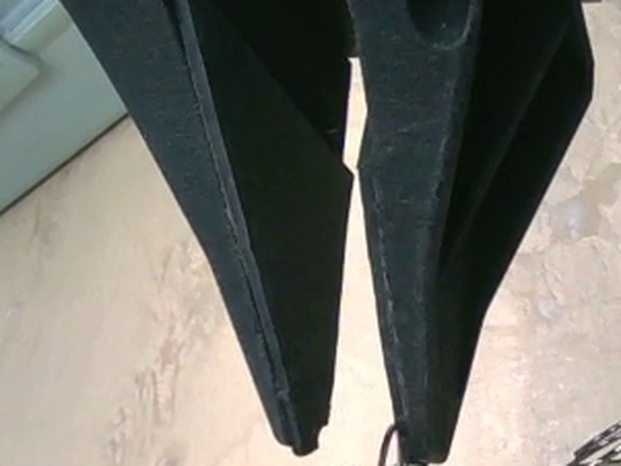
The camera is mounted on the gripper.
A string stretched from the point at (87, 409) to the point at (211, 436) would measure 5 in.
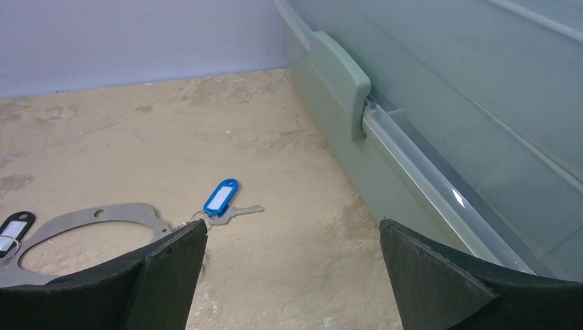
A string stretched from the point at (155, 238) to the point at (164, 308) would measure 7 in.
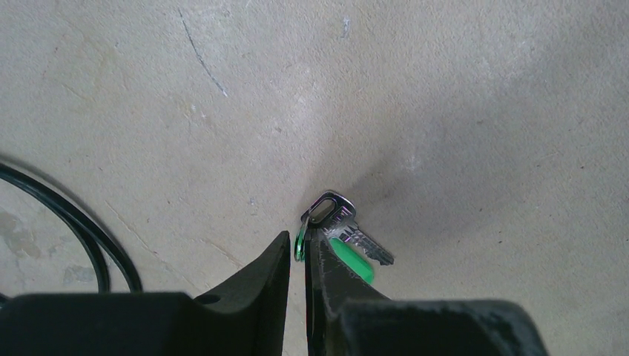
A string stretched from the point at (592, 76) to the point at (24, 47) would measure 9 in.
